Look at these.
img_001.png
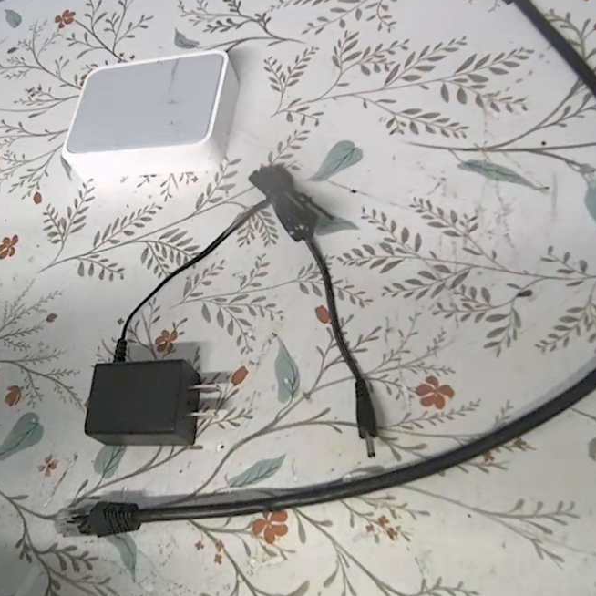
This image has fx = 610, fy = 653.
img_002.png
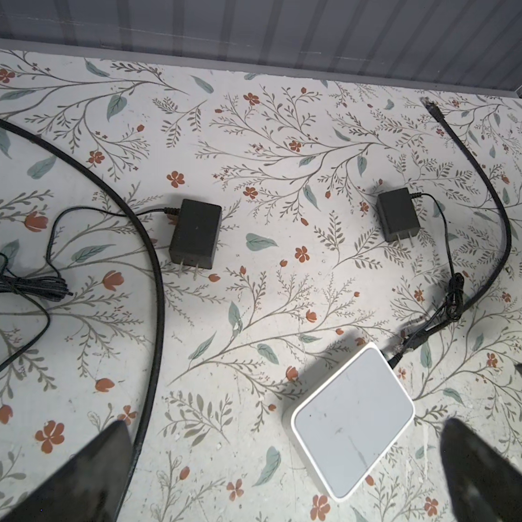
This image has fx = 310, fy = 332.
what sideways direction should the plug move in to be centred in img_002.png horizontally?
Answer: left
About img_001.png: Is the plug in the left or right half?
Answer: left
